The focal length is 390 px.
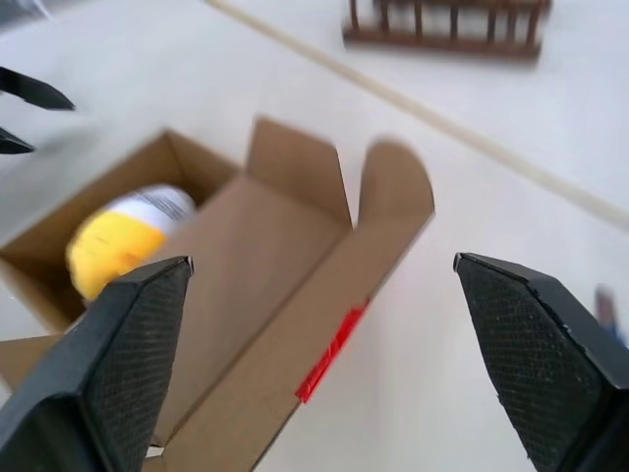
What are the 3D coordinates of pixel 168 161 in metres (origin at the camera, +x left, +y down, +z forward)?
(0.108, -0.056, 0.295)

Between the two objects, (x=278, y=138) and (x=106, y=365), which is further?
(x=278, y=138)

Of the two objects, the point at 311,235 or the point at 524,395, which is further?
the point at 311,235

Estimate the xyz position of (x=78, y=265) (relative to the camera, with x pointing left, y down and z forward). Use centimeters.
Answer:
(13.8, 1.8, 22.8)

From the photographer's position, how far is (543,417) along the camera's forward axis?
0.221ft

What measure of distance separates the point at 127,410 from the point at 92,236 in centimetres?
19.7

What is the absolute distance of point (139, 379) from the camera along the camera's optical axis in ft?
0.23

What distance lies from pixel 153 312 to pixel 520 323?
7.1 cm

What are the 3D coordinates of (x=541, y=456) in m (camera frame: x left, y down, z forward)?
(-0.041, 0.039, 0.068)

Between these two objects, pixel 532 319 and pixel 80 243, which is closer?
pixel 532 319

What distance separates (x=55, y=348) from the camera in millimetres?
62

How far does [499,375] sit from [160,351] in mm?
72

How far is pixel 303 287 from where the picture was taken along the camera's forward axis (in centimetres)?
22.4

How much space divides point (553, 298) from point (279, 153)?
20.3 cm

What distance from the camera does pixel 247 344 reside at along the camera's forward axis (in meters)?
0.21

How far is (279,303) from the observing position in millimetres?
221

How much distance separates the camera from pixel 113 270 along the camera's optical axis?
229mm

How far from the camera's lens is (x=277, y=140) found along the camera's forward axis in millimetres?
245

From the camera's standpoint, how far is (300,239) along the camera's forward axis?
248mm
